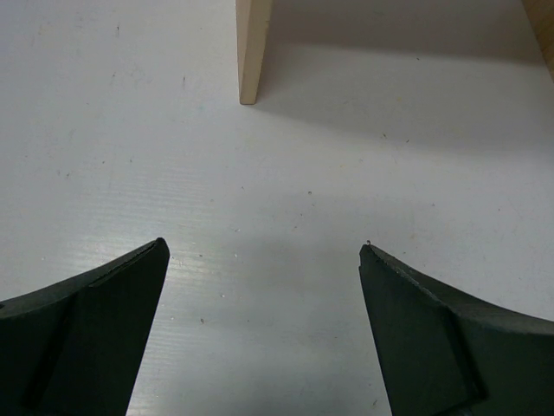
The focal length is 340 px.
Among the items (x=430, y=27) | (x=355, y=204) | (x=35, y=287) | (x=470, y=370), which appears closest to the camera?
(x=470, y=370)

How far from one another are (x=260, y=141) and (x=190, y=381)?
8.22 inches

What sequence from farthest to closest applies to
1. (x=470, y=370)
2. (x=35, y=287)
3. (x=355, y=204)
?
(x=355, y=204)
(x=35, y=287)
(x=470, y=370)

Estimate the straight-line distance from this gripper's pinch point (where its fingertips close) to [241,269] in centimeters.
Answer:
13.5

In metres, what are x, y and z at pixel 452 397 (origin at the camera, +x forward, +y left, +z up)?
(0.073, -0.038, -0.041)

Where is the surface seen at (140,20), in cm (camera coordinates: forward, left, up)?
(33.8, 13.6, 19.1)

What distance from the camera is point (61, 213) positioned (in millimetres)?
270

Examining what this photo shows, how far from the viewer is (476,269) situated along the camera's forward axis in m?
0.312

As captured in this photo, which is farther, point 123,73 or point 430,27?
point 430,27

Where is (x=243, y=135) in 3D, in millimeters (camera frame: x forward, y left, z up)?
(317, 30, 70)

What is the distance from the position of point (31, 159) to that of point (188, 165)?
12.8 cm

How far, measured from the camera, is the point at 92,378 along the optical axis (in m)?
0.091

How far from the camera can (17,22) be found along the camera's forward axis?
0.316 meters

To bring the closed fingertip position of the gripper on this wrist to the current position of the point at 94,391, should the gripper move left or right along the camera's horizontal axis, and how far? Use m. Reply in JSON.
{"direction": "left", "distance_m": 0.044}

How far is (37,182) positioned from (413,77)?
0.381 metres

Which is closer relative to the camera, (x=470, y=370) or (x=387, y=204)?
(x=470, y=370)

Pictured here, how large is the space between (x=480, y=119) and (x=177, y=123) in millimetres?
322

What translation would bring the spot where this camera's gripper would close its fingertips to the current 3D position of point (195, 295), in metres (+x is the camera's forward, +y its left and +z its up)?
(0.117, 0.058, -0.050)

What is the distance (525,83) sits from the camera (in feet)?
1.304

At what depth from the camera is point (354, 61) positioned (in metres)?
0.366

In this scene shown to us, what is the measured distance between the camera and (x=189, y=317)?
26.1 cm

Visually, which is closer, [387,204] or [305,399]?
[305,399]

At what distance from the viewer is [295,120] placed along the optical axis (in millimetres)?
331

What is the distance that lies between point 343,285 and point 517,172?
233 mm

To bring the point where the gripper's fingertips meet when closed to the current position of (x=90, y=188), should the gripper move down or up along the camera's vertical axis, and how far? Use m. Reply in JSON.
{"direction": "up", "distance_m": 0.036}

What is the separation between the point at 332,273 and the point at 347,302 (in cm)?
2.6

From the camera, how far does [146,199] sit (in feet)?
0.932
